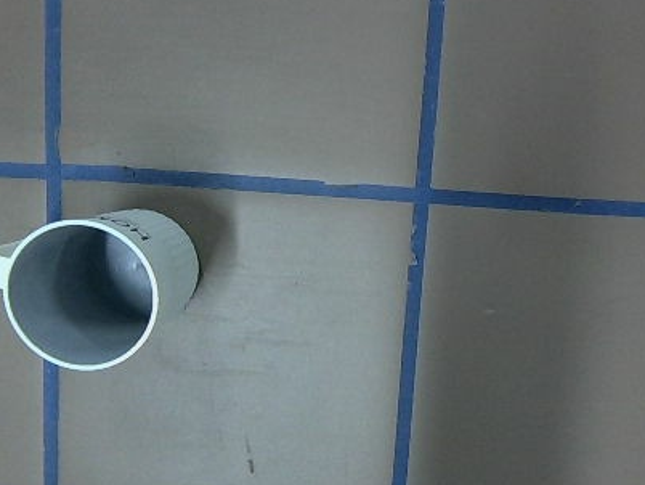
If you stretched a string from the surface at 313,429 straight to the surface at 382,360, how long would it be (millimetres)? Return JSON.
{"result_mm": 68}

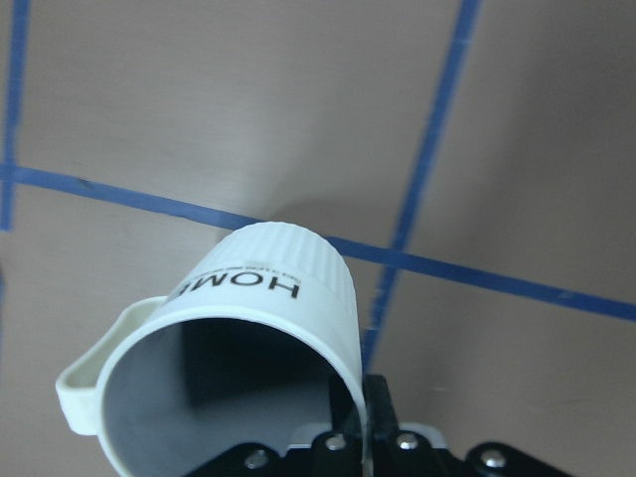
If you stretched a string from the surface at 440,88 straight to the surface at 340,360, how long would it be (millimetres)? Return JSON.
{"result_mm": 184}

